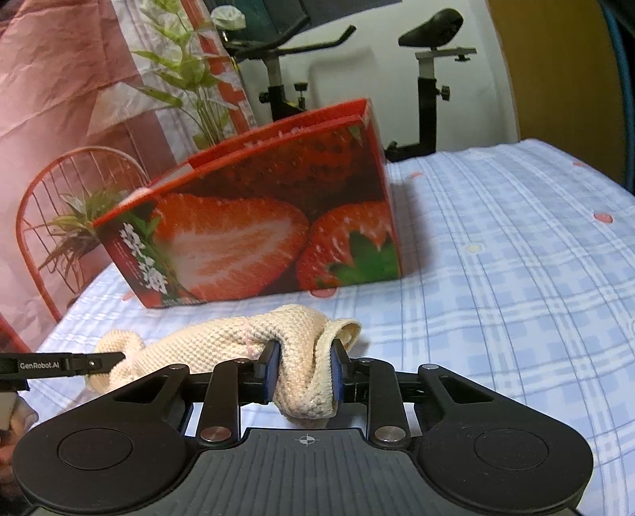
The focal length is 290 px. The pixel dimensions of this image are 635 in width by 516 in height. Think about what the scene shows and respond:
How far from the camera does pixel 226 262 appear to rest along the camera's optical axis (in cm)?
25.8

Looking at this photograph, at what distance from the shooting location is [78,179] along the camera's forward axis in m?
0.544

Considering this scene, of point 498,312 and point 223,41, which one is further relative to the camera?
point 223,41

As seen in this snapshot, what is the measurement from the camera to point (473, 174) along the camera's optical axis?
0.338 m

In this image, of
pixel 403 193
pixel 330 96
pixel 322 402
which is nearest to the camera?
pixel 322 402

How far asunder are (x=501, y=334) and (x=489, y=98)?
1.206 m

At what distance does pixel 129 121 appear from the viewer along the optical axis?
63.1cm

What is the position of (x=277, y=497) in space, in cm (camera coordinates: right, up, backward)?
(-0.4, -3.8, -4.0)

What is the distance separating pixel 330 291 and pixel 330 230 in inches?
2.22

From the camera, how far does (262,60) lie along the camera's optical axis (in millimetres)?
924

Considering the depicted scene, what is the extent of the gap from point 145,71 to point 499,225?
0.956 meters

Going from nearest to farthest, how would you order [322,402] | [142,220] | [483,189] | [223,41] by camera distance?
[322,402] < [142,220] < [483,189] < [223,41]

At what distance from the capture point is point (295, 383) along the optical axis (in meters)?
0.119

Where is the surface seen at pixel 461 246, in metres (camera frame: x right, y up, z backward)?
(0.136, 0.026, -0.229)

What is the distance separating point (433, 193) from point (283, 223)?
21.4 cm

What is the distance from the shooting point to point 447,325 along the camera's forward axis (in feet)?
0.555

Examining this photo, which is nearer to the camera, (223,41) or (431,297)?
(431,297)

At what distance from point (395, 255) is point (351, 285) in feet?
0.152

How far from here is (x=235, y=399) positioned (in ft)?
0.234

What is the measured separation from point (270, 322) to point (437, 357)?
0.320 ft

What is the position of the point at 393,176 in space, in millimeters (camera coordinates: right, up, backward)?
(139, 156, -424)

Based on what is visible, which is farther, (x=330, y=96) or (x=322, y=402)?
(x=330, y=96)

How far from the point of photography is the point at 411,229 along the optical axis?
0.278 metres
